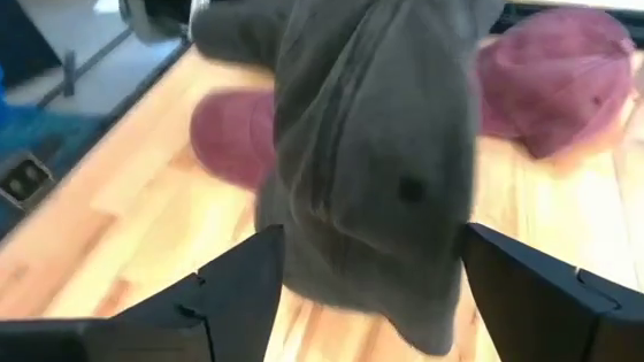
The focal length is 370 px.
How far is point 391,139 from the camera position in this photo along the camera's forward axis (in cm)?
11.4

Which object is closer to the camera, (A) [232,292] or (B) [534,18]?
(A) [232,292]

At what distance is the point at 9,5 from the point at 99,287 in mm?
2397

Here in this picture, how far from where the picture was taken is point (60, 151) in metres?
0.437

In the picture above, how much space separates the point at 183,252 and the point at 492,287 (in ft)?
1.076

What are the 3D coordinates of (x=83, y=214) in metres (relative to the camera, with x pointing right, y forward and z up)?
(-0.248, 0.402, -0.035)

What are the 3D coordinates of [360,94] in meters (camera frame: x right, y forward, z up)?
(0.012, 0.114, 0.027)

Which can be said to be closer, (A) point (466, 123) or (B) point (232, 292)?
(B) point (232, 292)

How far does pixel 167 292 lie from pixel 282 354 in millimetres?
256

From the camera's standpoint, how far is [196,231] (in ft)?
1.231

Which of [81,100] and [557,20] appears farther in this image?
[81,100]

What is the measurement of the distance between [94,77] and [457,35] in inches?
103.62

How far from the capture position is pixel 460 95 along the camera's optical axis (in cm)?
10.7

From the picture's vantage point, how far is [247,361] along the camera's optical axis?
77 mm

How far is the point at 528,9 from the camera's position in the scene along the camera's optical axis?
56.1 cm

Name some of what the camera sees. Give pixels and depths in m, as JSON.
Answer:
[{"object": "hat", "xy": [373, 162], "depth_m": 0.116}]

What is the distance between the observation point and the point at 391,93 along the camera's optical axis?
0.112 m

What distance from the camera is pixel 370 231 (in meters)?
0.122
